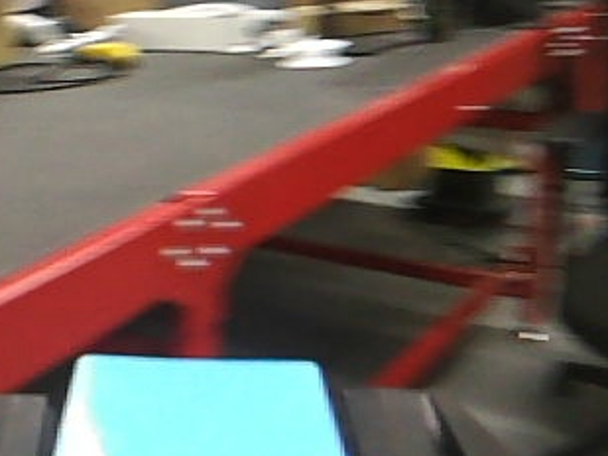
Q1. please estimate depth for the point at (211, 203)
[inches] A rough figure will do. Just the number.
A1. 45

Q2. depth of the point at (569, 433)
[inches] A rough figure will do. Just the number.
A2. 79

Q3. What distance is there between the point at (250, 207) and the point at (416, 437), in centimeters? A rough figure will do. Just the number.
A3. 112

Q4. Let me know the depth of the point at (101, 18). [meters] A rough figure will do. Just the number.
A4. 2.29

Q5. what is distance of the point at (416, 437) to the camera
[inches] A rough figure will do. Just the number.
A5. 4

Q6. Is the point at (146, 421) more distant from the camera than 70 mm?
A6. Yep.

